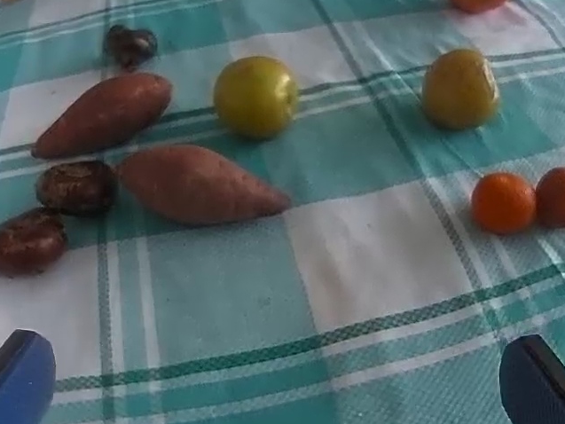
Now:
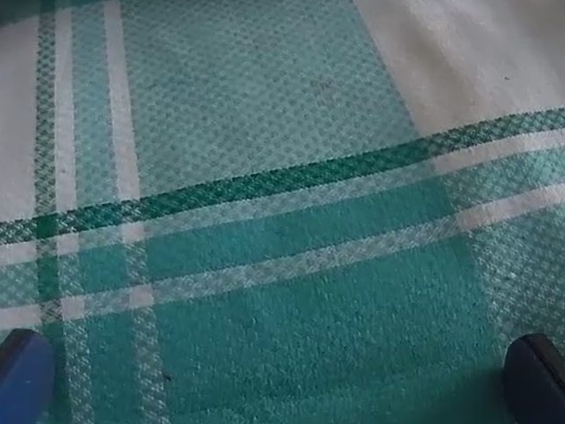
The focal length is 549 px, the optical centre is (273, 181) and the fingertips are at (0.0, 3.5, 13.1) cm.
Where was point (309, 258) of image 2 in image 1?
[246, 403]
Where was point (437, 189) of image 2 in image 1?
[322, 365]
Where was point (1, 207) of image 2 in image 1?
[81, 368]
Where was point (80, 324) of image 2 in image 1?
out of view
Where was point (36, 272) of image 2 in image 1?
[102, 405]
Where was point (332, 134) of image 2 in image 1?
[266, 333]
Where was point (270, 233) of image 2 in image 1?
[227, 389]
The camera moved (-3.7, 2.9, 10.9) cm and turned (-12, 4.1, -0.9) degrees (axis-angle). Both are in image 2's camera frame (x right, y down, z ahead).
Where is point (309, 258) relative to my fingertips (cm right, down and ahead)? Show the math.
Same point in image 1: (246, 403)
Lens distortion: large, but it mostly cancels out here
With the camera's turn undone = (246, 403) rotated by (12, -4.1, 0.9) degrees = (207, 278)
Shift in x = 207 - 309 = -102 px
Pixels from centre = 207 - 273 = -66 px
Depth = (focal length · move right - pixels from centre · move ahead) / shift = (549 · (-3.7) - (-66) · 10.9) / (-102) = (-2031.3 - (-719.4)) / (-102) = -1311.9 / (-102) = 12.9 cm
Right of the camera = (x - centre x) · depth / focal length = (309 - 273) · 12.9 / 549 = 0.8 cm
Down from the camera = (y - centre y) · depth / focal length = (258 - 181) · 12.9 / 549 = 1.8 cm
From the fingertips = (right, down, depth) - fingertips = (0.8, 1.8, 12.9) - (0.0, 3.5, 13.1) = (0.8, -1.7, -0.2) cm
Between the fingers? maybe
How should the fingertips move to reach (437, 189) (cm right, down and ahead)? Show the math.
Same point in image 1: (322, 365)
Lens distortion: small
With the camera's turn undone = (322, 365) rotated by (12, -4.1, 0.9) degrees = (279, 244)
Shift in x = 279 - 437 = -158 px
Pixels from centre = 279 - 273 = 6 px
Depth = (focal length · move right - pixels from centre · move ahead) / shift = (549 · (-3.7) - 6 · 10.9) / (-158) = (-2031.3 - 65.4) / (-158) = -2096.7 / (-158) = 13.3 cm
Right of the camera = (x - centre x) · depth / focal length = (437 - 273) · 13.3 / 549 = 4.0 cm
Down from the camera = (y - centre y) · depth / focal length = (189 - 181) · 13.3 / 549 = 0.2 cm
From the fingertips = (right, down, depth) - fingertips = (4.0, 0.2, 13.3) - (0.0, 3.5, 13.1) = (4.0, -3.3, 0.2) cm
Between the fingers? no
